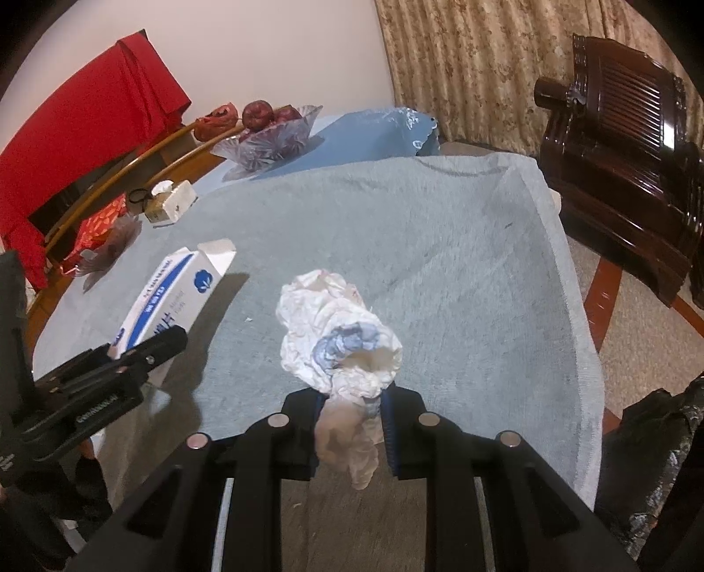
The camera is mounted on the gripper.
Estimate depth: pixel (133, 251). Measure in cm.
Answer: about 45.1 centimetres
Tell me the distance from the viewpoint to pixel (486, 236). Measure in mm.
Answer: about 194 millimetres
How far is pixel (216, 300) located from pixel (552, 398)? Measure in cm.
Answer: about 26.9 centimetres
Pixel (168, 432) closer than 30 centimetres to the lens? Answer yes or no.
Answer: yes
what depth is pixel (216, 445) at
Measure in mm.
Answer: about 64 millimetres
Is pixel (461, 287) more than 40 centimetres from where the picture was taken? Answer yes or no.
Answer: no
